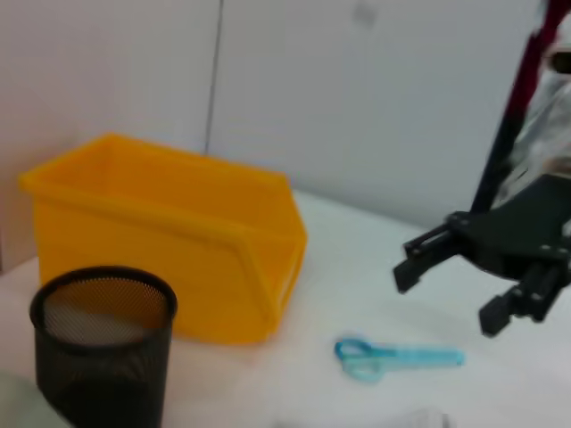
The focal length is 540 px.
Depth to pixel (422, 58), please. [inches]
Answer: 27.8 in
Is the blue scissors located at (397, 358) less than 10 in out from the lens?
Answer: no
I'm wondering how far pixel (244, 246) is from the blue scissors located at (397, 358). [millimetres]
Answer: 180 mm
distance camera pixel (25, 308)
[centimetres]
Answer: 46.2 cm
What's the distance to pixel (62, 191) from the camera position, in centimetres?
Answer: 41.0 cm
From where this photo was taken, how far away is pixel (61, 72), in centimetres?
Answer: 49.2 cm
